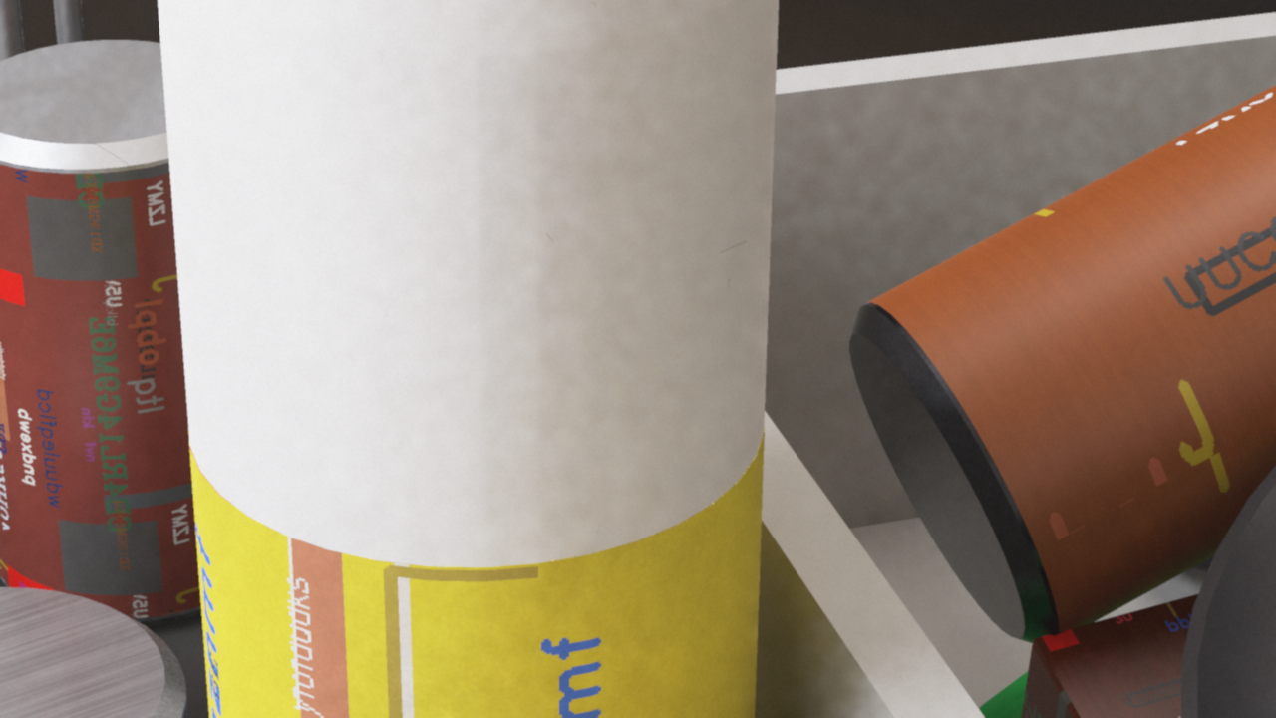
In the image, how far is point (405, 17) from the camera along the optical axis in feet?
1.227

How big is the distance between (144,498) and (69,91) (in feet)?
0.301

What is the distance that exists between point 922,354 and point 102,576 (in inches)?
8.78

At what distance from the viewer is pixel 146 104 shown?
635mm

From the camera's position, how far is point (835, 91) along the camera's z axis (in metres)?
0.653

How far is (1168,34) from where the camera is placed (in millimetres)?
682

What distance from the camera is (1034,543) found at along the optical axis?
1.724ft

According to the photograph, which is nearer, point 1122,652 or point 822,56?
point 1122,652

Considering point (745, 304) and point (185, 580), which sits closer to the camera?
point (745, 304)

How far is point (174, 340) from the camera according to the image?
0.640 m

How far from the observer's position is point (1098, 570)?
0.533m

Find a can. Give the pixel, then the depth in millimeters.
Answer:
(93, 335), 634 millimeters

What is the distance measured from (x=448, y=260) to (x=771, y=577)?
0.401 feet

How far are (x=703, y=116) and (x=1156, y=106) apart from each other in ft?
1.014

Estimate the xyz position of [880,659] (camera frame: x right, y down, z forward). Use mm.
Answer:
(38, 47, 453)

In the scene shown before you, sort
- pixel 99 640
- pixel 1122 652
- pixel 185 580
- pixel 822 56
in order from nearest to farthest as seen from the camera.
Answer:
pixel 1122 652 → pixel 99 640 → pixel 185 580 → pixel 822 56

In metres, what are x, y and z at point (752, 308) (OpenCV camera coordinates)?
(0.016, -0.007, 0.422)

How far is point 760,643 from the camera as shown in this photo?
1.640ft
